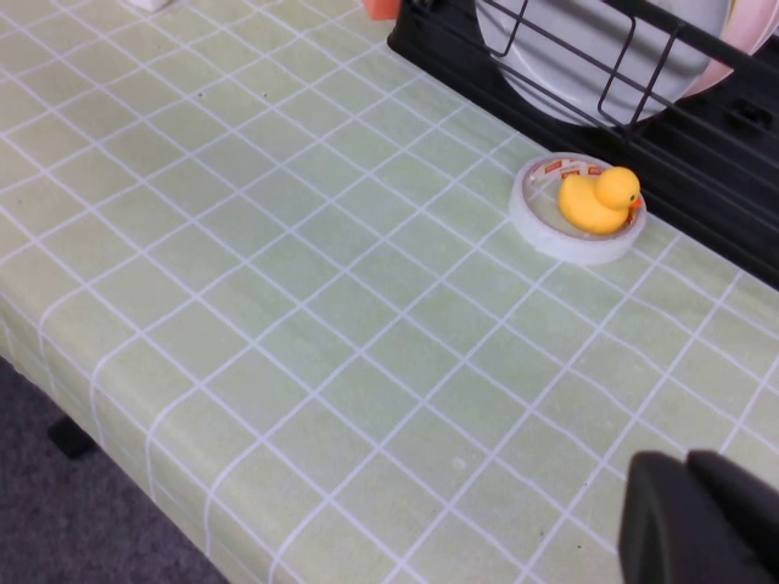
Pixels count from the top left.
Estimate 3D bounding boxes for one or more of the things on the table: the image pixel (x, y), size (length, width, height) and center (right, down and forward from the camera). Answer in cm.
1. white plastic object: [534, 212], [9.5, 8.6, 1.5], [12.7, -5.8, 52.4] cm

